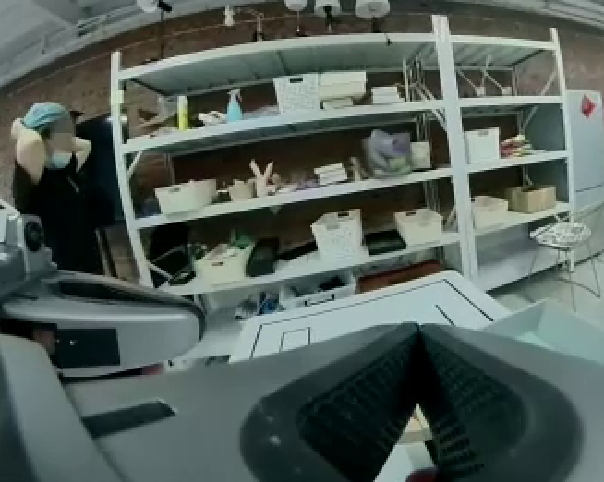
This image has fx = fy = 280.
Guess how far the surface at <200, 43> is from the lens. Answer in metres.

Maybe 2.12 meters.

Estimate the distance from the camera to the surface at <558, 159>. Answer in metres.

Around 1.51 meters.

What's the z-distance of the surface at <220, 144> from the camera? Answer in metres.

About 2.23 meters.

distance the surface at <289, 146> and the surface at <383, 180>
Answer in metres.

Straight line: 0.96 meters.

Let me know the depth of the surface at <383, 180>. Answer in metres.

About 1.53 meters from the camera.

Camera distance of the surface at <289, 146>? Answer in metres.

That's 2.19 meters.

